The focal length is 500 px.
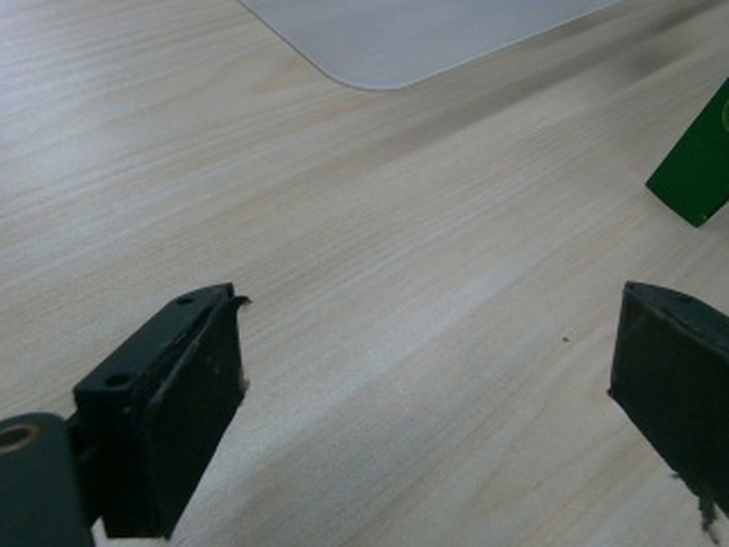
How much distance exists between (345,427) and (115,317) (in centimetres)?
7.4

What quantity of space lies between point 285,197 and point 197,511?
0.104 m

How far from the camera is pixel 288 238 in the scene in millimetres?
169

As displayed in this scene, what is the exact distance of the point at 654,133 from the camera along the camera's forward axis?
0.224m

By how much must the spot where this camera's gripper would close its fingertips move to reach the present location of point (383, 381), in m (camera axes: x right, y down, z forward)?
(-0.010, 0.023, 0.028)

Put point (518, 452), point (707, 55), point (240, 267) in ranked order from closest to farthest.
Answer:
point (518, 452), point (240, 267), point (707, 55)

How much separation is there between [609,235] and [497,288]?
5.6 cm

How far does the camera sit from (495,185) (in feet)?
0.633

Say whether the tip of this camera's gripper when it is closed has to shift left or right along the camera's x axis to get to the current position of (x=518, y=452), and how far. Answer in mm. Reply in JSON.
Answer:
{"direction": "right", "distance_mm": 26}

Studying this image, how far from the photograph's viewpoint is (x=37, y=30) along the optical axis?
22.5 cm

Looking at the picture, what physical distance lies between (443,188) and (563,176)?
54mm

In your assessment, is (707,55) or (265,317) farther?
(707,55)

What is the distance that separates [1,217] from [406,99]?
15.9cm

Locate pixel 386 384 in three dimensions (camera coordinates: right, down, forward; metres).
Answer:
(0.006, 0.031, 0.141)

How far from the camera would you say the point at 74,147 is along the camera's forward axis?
0.609 feet

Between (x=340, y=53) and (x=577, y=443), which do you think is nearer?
(x=577, y=443)

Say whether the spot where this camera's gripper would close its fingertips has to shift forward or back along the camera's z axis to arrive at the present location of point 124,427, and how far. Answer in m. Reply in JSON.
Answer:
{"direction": "back", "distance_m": 0.049}

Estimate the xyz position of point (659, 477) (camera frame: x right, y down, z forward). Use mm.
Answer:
(81, 56, 131)

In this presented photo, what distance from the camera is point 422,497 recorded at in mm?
123

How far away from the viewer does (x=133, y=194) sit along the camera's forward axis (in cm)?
17.4

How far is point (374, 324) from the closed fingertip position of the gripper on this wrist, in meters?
0.042

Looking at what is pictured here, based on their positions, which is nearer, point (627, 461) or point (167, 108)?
point (627, 461)

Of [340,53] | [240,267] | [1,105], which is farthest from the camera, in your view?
[340,53]

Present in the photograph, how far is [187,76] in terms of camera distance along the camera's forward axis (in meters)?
0.216

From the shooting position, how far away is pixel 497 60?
247 mm

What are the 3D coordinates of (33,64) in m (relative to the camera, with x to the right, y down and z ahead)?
(-0.137, -0.087, 0.211)

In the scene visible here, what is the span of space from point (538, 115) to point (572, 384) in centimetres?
13.2
